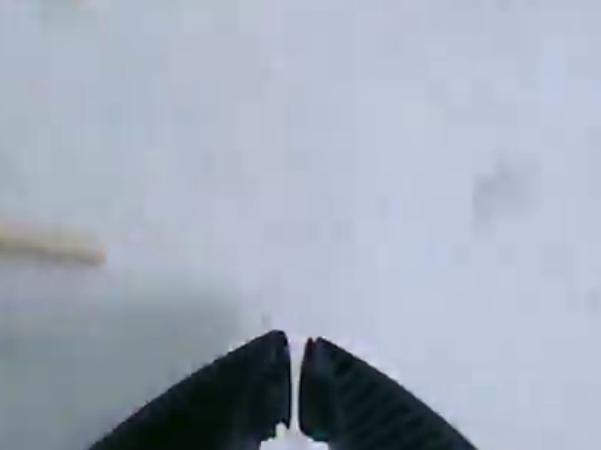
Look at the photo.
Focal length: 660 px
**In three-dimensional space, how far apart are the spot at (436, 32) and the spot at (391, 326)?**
~89 mm.

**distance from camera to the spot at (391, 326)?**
~179 mm.

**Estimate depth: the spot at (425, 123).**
~191 mm.

